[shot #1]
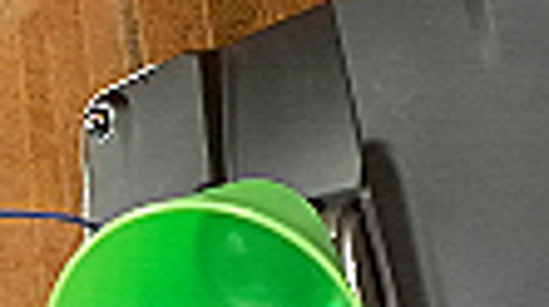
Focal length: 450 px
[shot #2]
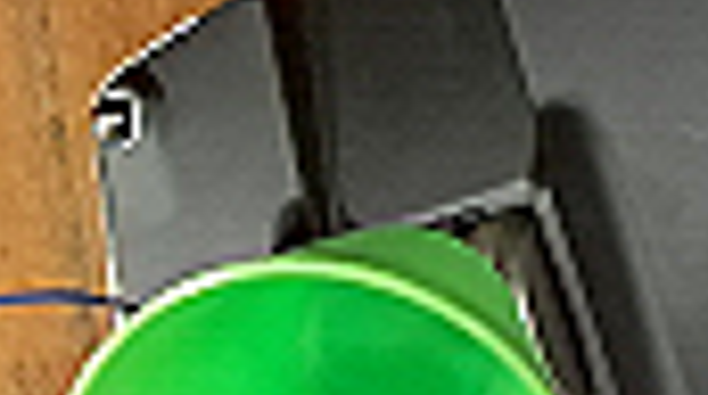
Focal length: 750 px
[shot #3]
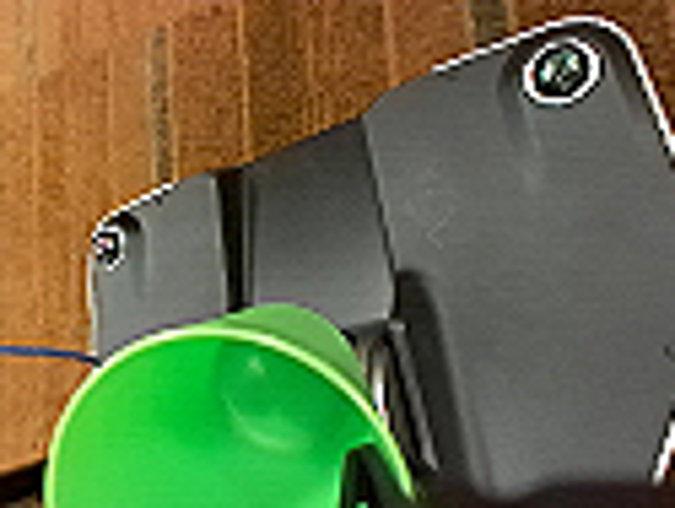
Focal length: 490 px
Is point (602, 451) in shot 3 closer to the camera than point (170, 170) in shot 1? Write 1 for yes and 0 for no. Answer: 1
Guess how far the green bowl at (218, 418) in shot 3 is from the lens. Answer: 17.9 centimeters
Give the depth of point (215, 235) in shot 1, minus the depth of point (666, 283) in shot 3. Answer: -19.5 centimeters
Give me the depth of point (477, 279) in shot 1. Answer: 38.0 centimeters
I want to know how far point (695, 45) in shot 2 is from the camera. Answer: 39.5 centimeters
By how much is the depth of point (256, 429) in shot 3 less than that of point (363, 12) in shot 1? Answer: 26.7 centimeters
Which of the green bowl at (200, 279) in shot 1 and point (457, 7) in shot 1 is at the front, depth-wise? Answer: The green bowl at (200, 279) in shot 1
